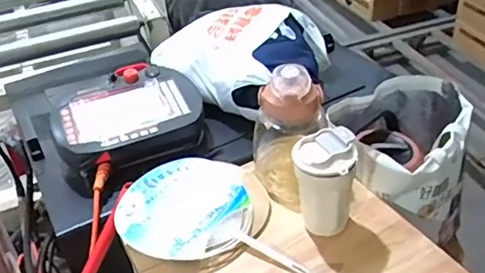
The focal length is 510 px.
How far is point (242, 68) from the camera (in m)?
0.996
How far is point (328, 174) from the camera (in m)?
0.710
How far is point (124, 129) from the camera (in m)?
0.921
